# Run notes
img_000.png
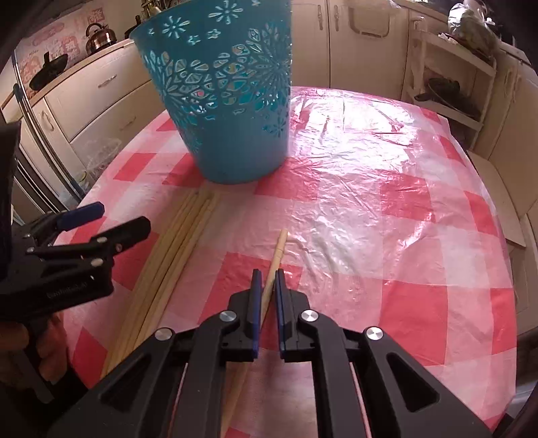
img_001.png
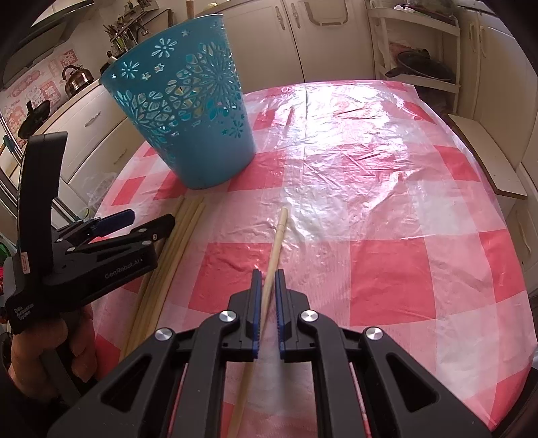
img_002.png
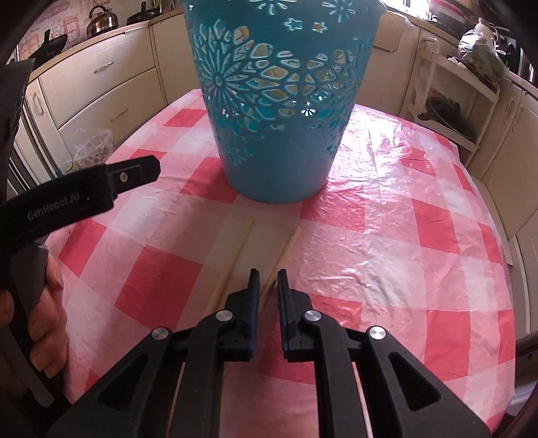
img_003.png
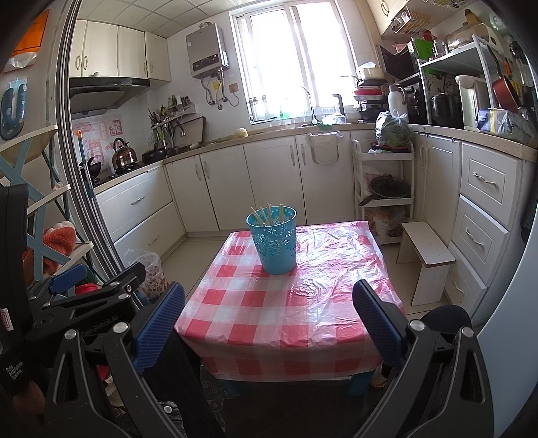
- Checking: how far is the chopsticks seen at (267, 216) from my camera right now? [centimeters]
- 59.9 cm.
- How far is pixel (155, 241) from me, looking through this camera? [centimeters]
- 147.3 cm.
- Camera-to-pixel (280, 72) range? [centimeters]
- 158.2 cm.
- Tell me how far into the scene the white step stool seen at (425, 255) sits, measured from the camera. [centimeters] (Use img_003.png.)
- 70.6 cm.
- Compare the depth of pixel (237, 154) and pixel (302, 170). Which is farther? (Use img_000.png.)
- Pixel (302, 170).
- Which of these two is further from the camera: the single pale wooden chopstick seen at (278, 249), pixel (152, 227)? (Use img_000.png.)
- Pixel (152, 227).
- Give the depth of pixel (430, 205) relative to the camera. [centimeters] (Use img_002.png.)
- 16.9 cm.
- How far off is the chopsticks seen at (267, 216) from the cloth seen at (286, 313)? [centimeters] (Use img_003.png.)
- 27.9 cm.
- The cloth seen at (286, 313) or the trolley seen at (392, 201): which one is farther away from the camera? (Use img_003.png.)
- The trolley.
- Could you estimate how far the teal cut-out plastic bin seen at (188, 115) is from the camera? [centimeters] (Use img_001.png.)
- 14.1 cm.
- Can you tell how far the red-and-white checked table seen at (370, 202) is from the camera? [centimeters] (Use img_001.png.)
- 14.6 cm.
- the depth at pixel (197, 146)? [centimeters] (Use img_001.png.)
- 16.8 cm.
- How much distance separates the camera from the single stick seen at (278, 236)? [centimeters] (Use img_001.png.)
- 15.3 cm.
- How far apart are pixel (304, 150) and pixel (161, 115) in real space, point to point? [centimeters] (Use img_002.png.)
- 27.3 cm.
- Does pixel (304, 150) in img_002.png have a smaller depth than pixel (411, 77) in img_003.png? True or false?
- True.
